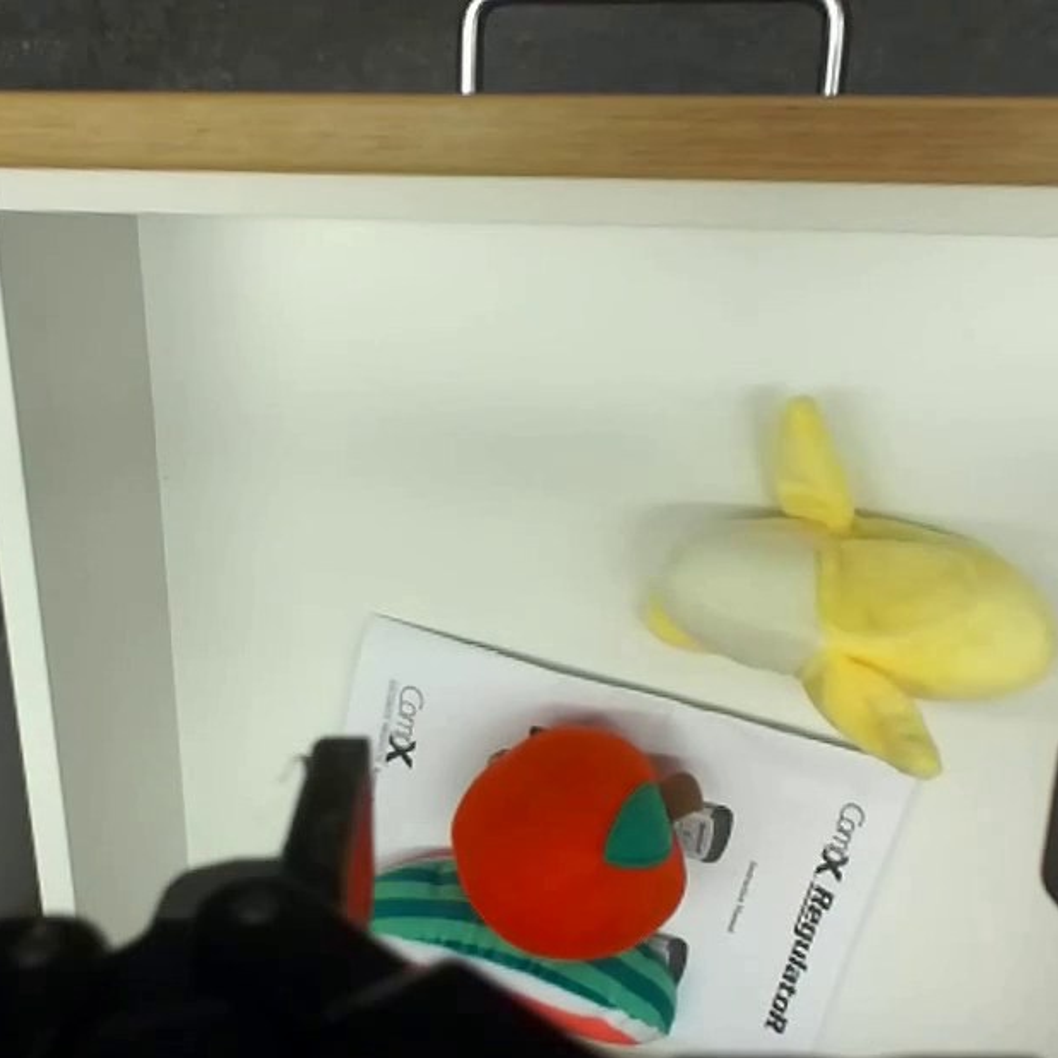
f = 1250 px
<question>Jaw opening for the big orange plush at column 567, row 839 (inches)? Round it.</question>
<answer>Close to 3 inches.</answer>
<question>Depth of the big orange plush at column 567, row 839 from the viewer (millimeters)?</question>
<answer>The big orange plush at column 567, row 839 sits about 416 millimeters away.</answer>
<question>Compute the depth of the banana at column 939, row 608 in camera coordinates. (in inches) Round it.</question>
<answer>Looks like 15 inches.</answer>
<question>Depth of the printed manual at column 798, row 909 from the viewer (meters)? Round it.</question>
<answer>Somewhere near 0.50 meters.</answer>
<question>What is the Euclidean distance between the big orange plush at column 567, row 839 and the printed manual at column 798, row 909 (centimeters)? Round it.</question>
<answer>Around 13 centimeters.</answer>
